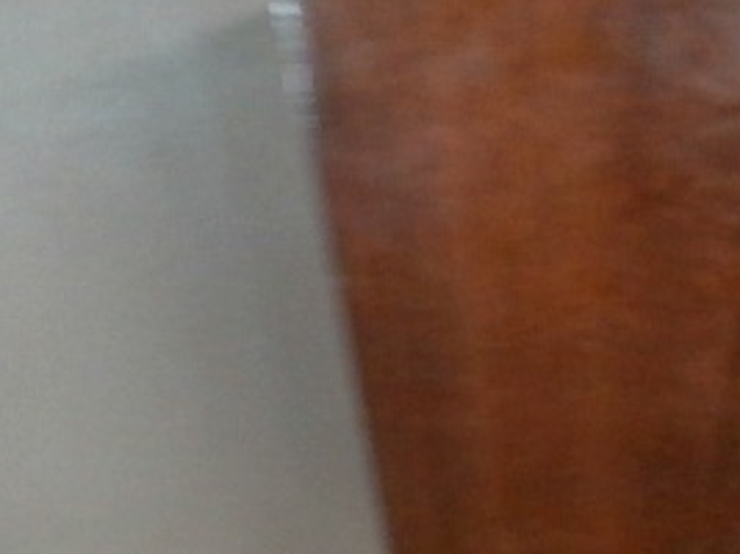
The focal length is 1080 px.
Q1. i need the depth for pixel column 231, row 106
(Unit: centimetres) Answer in JSON.
A1. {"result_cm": 56}

Q2. How far off is pixel column 228, row 463 from pixel column 478, row 535 in centimetres? Answer in JSON.
A2. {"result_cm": 25}

Q3. Quick one: depth of pixel column 478, row 535 in centimetres? Answer in JSON.
A3. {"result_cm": 36}

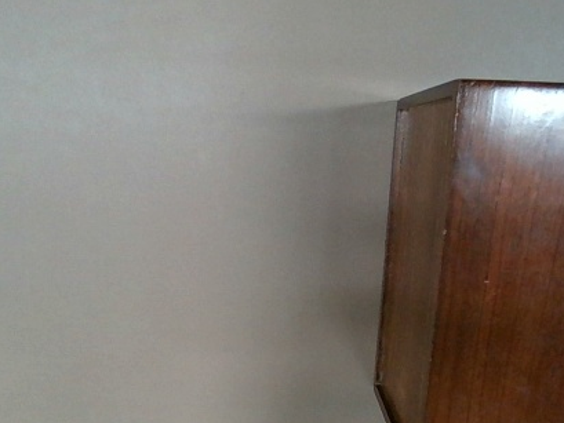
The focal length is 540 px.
Q4. i need the depth for pixel column 264, row 343
(Unit: centimetres) Answer in JSON.
A4. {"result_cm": 64}

Q5. How far off is pixel column 117, row 285 from pixel column 22, row 396 in centimetres? Answer in JSON.
A5. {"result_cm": 20}

Q6. Quick one: depth of pixel column 417, row 102 in centimetres? Answer in JSON.
A6. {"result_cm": 53}

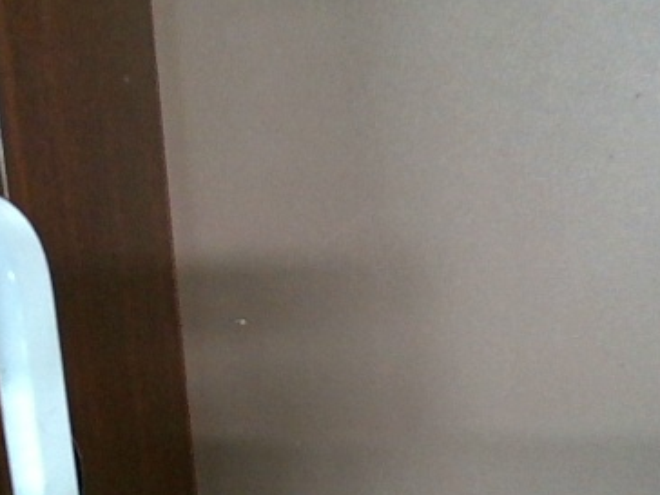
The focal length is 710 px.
Q7. i need the depth for pixel column 87, row 67
(Unit: centimetres) Answer in JSON.
A7. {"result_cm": 22}

Q8. How far off is pixel column 227, row 89 from pixel column 87, row 67 in centimetres? Answer in JSON.
A8. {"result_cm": 6}

Q9. Quick one: depth of pixel column 314, row 436 in centimetres? Answer in JSON.
A9. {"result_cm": 28}

